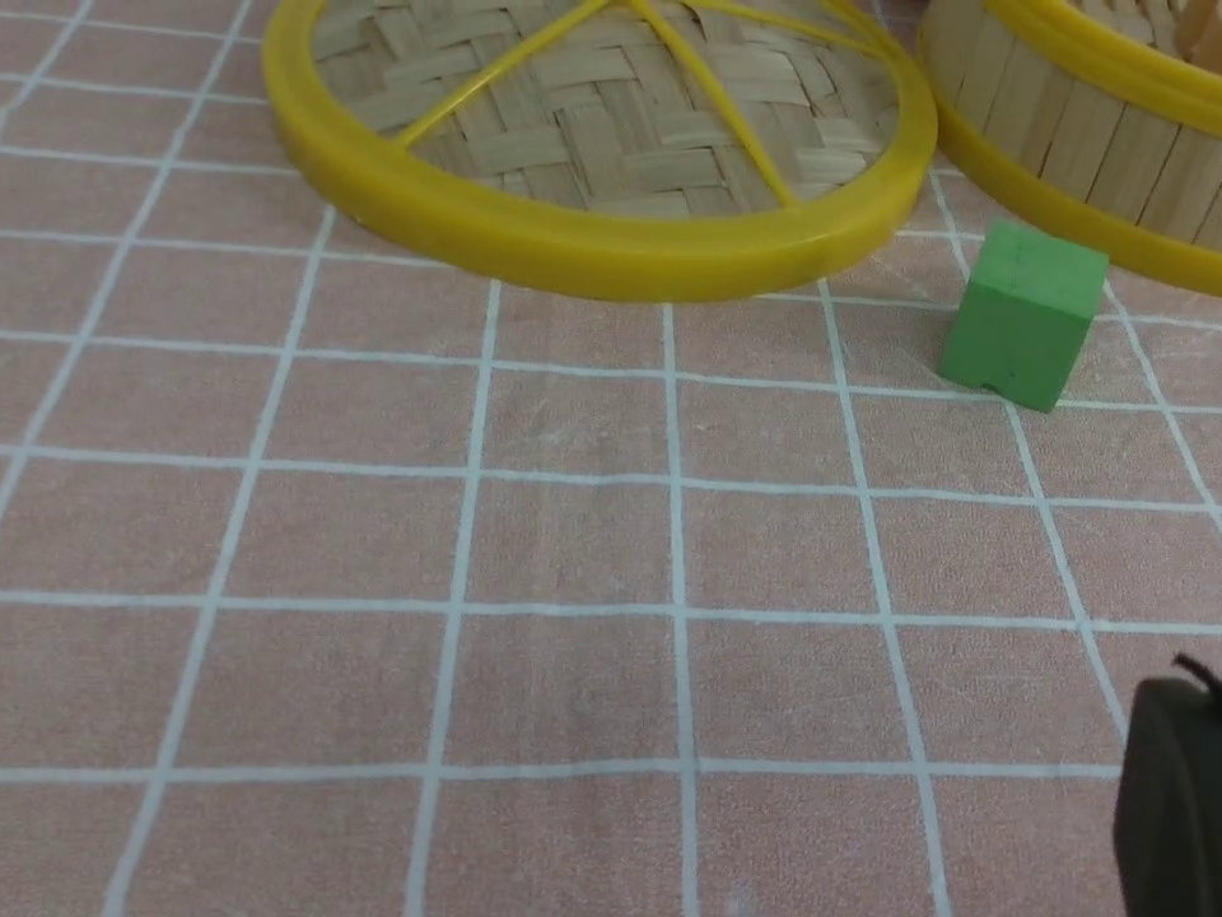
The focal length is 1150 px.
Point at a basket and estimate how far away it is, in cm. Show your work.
Position in the image: (647, 150)
Endpoints: (288, 150), (932, 150)
Span in pixels = 932 − 288 = 644 px
True span ≈ 20.8 cm
Depth = focal length × true span ÷ span in pixels = 1150 × 20.8 ÷ 644 = 37.1 cm
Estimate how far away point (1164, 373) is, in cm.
34.8
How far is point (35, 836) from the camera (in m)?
0.200
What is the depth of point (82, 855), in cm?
19.9
